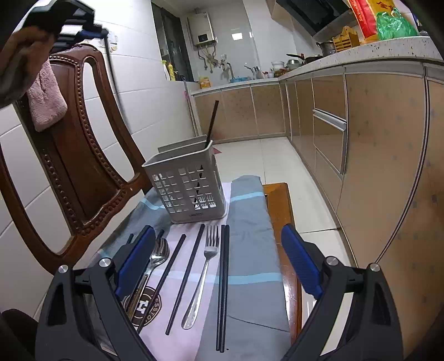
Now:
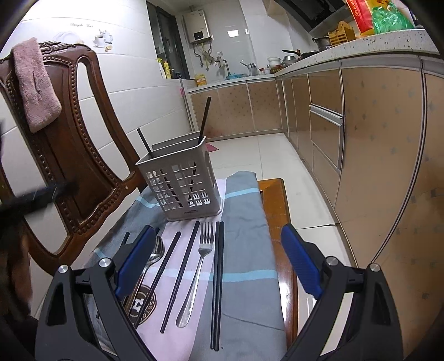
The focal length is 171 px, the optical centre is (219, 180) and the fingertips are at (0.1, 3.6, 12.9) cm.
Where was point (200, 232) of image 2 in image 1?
[205, 235]
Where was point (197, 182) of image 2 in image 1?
[203, 185]
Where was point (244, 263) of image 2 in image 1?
[250, 266]
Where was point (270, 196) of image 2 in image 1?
[275, 200]
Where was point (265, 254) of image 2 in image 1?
[270, 257]
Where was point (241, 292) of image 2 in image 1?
[246, 295]
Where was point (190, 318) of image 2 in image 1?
[196, 320]
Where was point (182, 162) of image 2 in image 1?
[189, 165]
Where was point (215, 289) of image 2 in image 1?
[220, 291]
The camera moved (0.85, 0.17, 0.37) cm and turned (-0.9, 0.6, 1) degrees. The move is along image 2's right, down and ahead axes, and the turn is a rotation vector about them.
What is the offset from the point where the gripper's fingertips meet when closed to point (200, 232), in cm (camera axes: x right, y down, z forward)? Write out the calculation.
Same point in image 1: (205, 235)
Lens distortion: small
Corrected for the turn = (205, 235) rotated by (0.9, -0.6, -1) degrees = (204, 232)
Disparity in x = 204 − 200 = 4 px, too small to triangulate
Depth by eye ≈ 32.2 cm
Right of the camera ≈ -3.8 cm
Down from the camera ≈ 10.3 cm
From the fingertips = (right, down, depth) − fingertips = (-3.8, 10.3, 32.2) − (0.1, 3.6, 12.9) = (-3.9, 6.7, 19.3) cm
Between the fingers? no
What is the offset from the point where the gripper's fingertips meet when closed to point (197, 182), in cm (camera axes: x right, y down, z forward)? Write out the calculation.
Same point in image 1: (203, 185)
Lens distortion: small
Corrected for the turn = (203, 185) rotated by (0.9, -0.6, -1) degrees = (201, 183)
Disparity in x = 201 − 197 = 4 px, too small to triangulate
Depth by eye ≈ 32.6 cm
Right of the camera ≈ -4.3 cm
Down from the camera ≈ 0.5 cm
From the fingertips = (right, down, depth) − fingertips = (-4.3, 0.5, 32.6) − (0.1, 3.6, 12.9) = (-4.4, -3.1, 19.7) cm
Between the fingers? no
